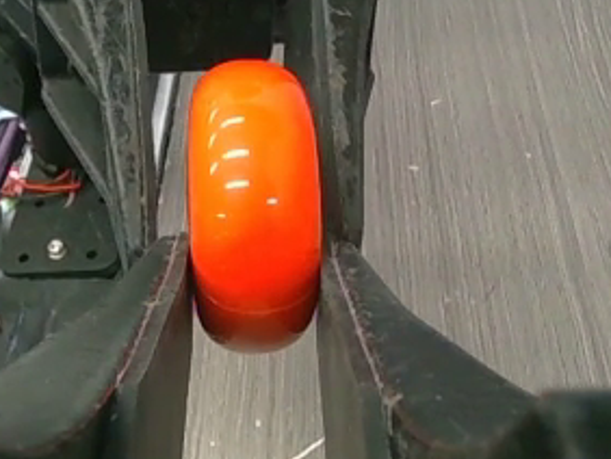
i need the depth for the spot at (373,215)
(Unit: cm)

47.7 cm

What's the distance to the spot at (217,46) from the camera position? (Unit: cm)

21.7 cm

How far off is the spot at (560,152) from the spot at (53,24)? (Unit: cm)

35.7 cm

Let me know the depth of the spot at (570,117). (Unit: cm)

50.4 cm

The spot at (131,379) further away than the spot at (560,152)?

No

